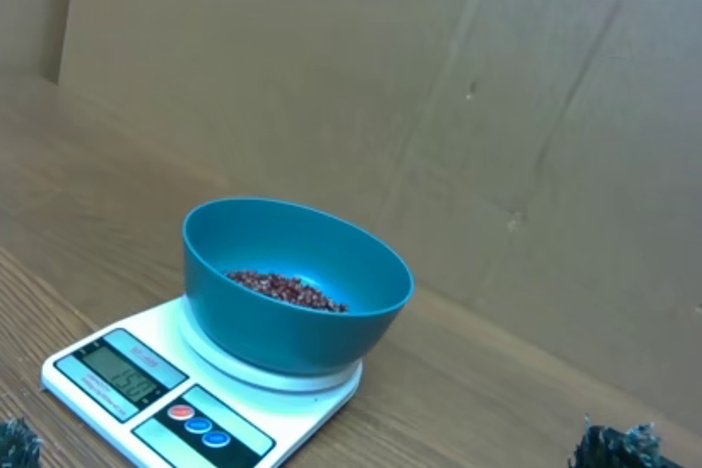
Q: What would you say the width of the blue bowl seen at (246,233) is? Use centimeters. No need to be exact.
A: Roughly 14 centimeters.
